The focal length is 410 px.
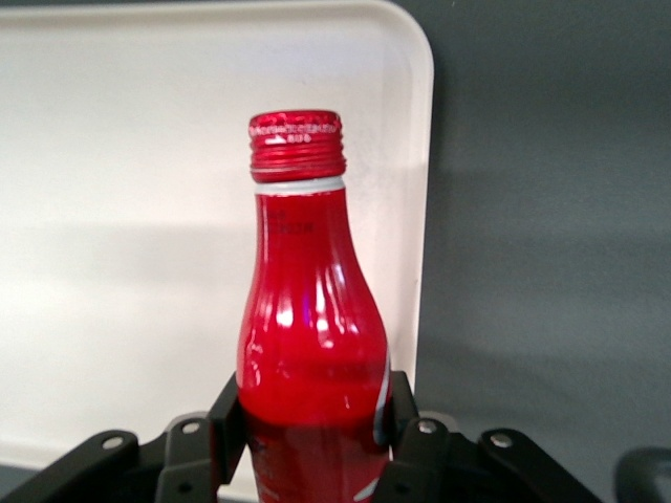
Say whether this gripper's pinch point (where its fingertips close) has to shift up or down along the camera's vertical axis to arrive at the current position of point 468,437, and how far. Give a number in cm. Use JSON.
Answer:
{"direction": "down", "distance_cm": 4.8}

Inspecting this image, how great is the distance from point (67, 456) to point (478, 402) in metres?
0.186

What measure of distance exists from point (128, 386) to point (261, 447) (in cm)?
16.3

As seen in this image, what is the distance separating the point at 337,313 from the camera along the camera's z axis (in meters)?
0.113

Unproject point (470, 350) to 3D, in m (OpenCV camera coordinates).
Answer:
(0.069, 0.052, 0.213)

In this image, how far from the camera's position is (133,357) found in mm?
241

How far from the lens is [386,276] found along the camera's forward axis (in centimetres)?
21.4

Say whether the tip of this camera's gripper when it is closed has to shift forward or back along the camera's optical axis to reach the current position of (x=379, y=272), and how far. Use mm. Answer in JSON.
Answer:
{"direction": "forward", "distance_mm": 59}

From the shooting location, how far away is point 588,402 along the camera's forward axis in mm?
207

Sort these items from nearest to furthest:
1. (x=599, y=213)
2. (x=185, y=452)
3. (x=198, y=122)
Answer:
(x=185, y=452), (x=599, y=213), (x=198, y=122)

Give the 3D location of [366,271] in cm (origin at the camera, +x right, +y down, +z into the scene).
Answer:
(1.4, 1.1, 21.5)

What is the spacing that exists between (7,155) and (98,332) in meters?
0.119

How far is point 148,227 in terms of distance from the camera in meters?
0.231

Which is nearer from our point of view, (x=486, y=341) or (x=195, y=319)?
(x=486, y=341)

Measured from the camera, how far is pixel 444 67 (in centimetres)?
20.1

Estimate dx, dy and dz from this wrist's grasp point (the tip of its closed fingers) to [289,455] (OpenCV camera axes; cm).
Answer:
(-0.5, 0.6, -3.8)

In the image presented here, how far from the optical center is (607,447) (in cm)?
20.8

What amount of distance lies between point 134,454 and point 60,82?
225 millimetres

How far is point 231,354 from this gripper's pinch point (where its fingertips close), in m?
0.093

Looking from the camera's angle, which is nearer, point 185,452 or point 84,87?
point 185,452

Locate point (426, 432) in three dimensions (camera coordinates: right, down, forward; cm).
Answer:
(2.2, 4.6, 10.2)

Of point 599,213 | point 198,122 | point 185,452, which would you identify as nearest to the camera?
point 185,452

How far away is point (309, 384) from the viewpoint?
11.1 centimetres

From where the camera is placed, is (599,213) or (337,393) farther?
(599,213)

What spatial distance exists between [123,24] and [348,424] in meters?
0.238

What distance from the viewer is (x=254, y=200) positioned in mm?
220

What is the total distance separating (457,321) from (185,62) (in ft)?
0.663
